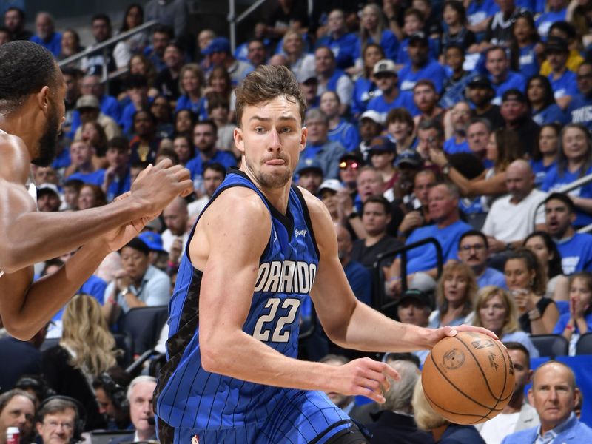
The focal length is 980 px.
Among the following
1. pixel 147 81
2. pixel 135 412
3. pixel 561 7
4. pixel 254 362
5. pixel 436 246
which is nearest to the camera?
pixel 254 362

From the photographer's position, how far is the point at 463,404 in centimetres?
399

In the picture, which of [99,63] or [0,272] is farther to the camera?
[99,63]

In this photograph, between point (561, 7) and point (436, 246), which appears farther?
point (561, 7)

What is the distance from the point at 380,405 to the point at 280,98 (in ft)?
12.3

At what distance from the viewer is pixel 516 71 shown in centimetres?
1226

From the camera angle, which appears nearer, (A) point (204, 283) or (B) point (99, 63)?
(A) point (204, 283)

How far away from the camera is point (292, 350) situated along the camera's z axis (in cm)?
417

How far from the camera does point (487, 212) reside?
10.3m

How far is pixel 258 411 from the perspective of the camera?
398cm

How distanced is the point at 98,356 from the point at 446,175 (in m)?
4.09

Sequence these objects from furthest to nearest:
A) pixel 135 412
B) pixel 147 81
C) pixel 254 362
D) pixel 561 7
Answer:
pixel 147 81 > pixel 561 7 > pixel 135 412 > pixel 254 362

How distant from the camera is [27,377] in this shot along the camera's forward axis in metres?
8.03

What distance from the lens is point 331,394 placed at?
7.52 m

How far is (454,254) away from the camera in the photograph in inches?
370

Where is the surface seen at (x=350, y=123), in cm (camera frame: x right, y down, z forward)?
(71, -128, 1280)

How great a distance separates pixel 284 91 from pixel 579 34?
917 centimetres

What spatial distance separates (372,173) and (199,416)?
6.79 m

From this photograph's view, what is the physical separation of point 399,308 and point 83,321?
275cm

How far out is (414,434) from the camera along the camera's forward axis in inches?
254

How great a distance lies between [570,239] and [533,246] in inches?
22.4

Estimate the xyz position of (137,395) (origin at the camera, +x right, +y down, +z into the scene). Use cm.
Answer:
(-117, 128, 723)

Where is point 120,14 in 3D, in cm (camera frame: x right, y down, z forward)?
(-346, -408, 1930)
